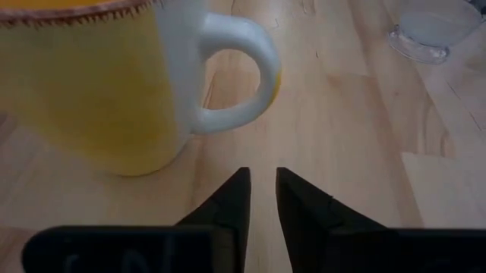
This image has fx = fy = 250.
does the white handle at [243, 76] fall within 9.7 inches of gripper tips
yes
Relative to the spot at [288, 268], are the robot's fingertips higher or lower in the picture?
higher
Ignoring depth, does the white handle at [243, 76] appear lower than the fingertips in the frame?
no
